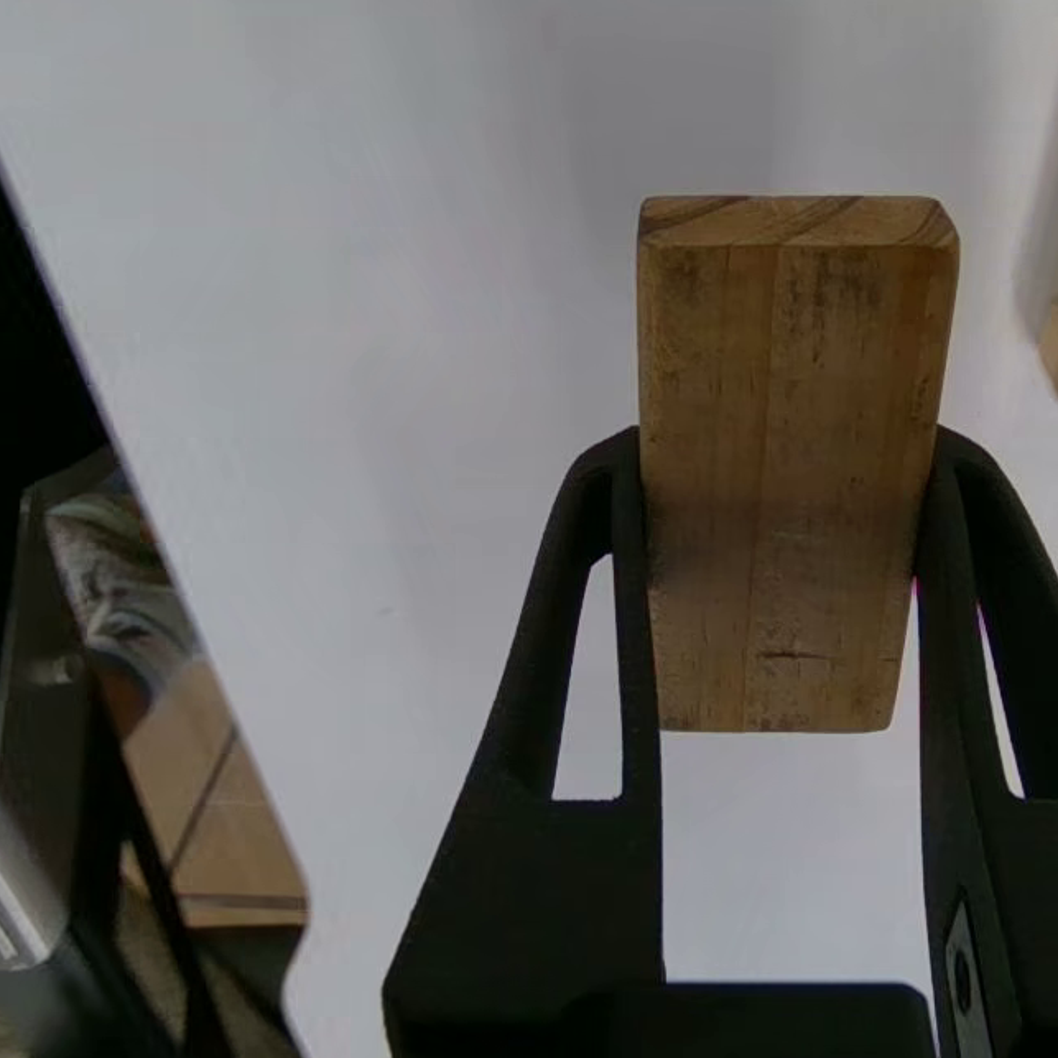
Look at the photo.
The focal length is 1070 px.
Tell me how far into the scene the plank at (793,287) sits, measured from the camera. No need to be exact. That's 11 cm.
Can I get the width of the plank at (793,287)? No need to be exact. Roughly 3 cm.
